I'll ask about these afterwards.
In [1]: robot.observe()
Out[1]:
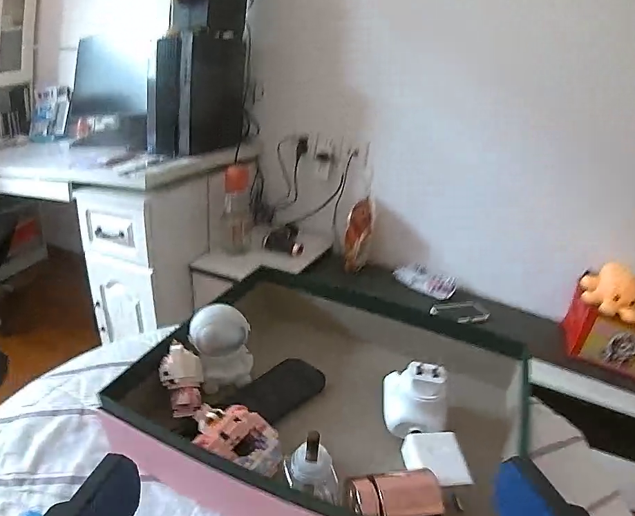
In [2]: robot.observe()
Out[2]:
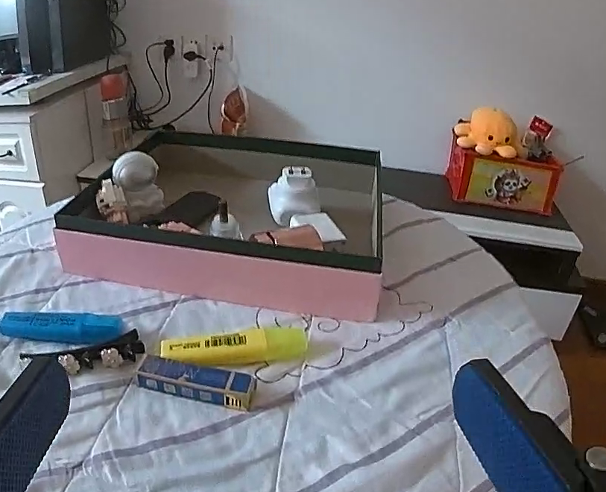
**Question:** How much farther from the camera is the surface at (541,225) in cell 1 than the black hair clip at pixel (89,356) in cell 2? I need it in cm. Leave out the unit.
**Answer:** 85.8

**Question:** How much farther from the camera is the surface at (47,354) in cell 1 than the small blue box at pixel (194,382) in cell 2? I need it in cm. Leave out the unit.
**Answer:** 112.4

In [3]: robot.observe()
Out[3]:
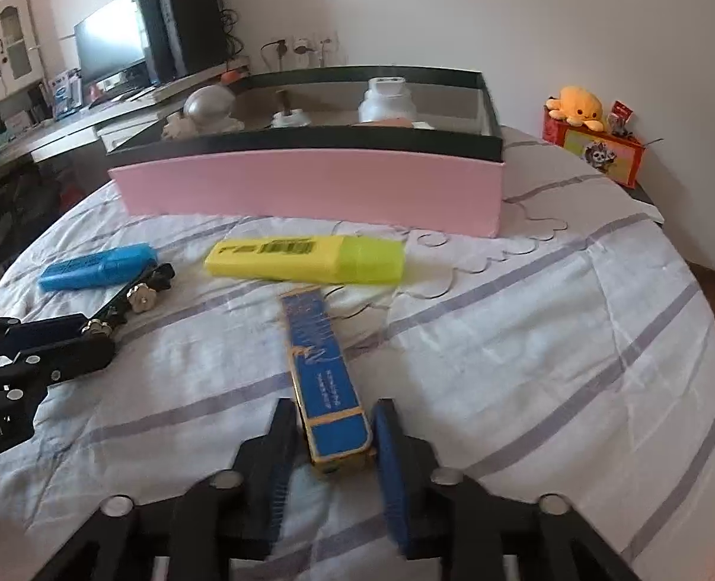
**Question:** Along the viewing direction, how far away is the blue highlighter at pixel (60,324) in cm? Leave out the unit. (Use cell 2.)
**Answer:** 30.6

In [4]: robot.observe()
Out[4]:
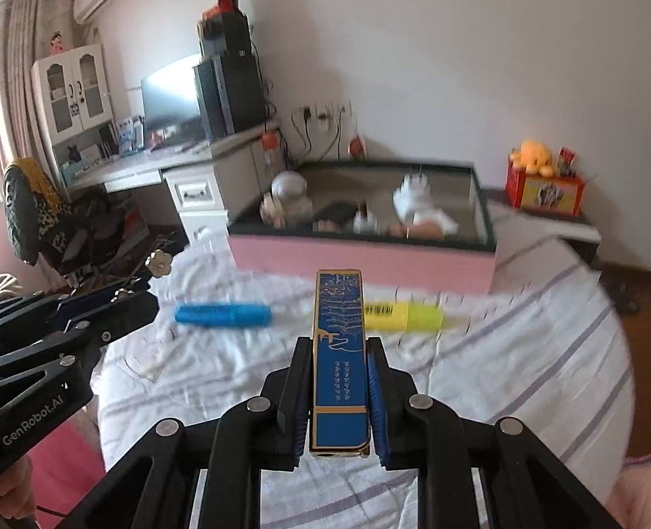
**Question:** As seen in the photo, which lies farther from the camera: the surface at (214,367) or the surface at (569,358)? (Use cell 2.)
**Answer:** surface at (569,358)

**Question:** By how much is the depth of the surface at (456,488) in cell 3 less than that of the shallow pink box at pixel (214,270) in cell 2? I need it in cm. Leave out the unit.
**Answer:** 28.7

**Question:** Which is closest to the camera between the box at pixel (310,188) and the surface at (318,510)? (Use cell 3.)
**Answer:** surface at (318,510)

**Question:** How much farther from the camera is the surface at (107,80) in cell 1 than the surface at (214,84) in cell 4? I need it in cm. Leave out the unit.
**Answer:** 36.3

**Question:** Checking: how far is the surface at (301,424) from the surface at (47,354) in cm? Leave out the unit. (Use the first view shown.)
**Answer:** 152.8

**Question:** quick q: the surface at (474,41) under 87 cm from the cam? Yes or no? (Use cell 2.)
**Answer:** No

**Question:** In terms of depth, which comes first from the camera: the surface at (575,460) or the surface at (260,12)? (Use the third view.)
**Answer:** surface at (575,460)

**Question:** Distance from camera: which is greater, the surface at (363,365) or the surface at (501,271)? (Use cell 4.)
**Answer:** surface at (501,271)

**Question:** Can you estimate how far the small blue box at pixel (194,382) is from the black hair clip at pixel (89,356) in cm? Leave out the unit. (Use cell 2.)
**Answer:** 8.0

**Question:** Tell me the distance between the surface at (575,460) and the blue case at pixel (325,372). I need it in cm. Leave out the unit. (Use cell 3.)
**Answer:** 9.3

